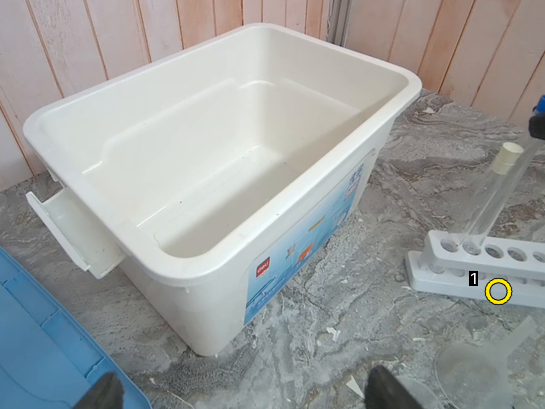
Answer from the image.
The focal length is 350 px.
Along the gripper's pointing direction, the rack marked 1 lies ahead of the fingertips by 8in.
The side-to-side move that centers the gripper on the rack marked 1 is 11in right.
